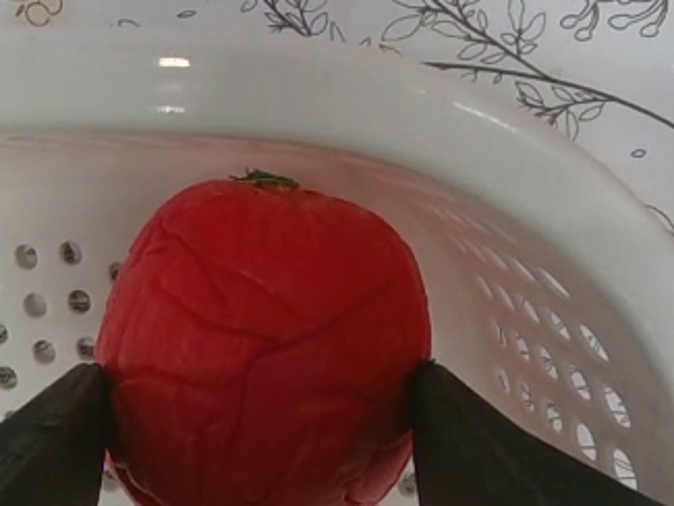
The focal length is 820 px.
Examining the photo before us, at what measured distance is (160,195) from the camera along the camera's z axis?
7.03 inches

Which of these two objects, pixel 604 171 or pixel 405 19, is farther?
pixel 405 19

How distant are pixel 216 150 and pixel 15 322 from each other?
0.07 meters

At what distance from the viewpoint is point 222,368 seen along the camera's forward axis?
127 mm

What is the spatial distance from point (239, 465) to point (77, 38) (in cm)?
7.1

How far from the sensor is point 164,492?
5.25 inches

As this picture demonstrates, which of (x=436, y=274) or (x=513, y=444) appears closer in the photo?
(x=513, y=444)

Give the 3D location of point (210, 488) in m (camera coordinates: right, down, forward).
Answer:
(-0.021, 0.038, 0.130)

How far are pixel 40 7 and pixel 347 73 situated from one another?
108mm

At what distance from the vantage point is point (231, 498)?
0.13m

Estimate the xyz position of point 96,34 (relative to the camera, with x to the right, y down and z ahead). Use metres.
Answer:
(-0.028, -0.025, 0.092)

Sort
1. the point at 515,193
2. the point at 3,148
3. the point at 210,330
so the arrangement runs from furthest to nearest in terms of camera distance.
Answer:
the point at 3,148, the point at 210,330, the point at 515,193

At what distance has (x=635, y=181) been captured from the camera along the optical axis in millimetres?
190

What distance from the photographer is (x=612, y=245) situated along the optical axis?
10.0cm

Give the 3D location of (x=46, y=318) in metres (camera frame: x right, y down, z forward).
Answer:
(-0.069, 0.015, 0.187)

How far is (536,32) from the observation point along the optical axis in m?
0.18

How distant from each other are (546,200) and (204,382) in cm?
6.0

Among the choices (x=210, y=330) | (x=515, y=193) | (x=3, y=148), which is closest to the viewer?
(x=515, y=193)

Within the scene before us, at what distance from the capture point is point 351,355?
13.2 centimetres

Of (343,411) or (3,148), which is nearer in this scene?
(343,411)

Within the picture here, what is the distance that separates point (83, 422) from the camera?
0.12 meters
